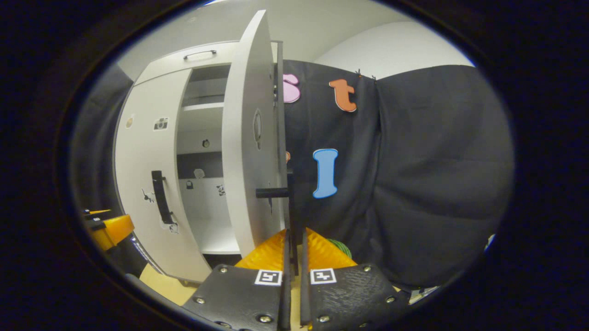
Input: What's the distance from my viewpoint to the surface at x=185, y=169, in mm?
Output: 443 mm.
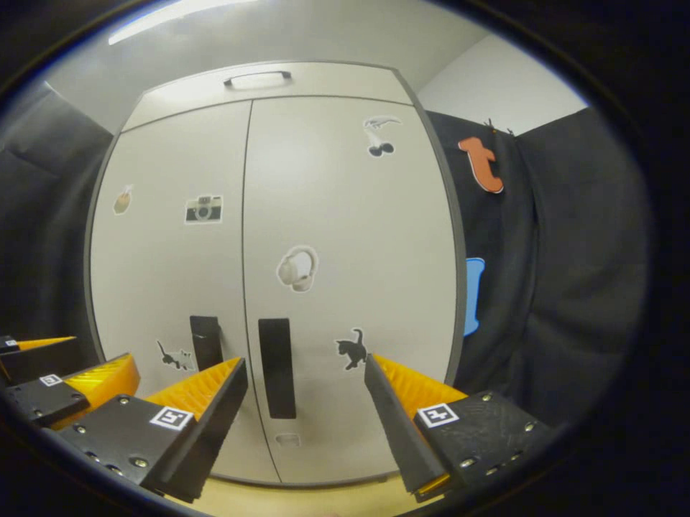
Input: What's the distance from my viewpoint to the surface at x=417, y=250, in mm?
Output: 215 mm.
